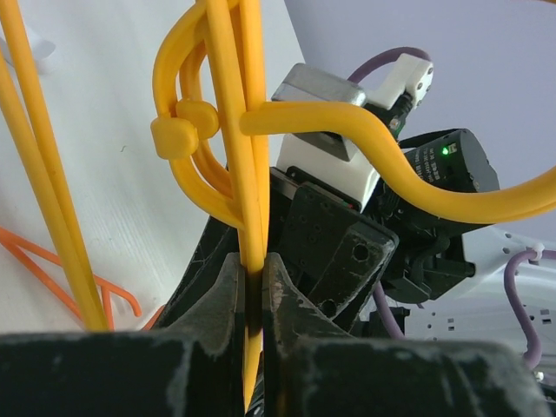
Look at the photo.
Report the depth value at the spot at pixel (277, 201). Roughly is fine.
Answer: That's 9 inches.
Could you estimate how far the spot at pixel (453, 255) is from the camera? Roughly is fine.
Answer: 12 inches.
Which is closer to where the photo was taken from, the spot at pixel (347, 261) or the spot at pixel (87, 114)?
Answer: The spot at pixel (347, 261).
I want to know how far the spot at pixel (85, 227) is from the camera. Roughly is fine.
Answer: Its depth is about 13 inches.
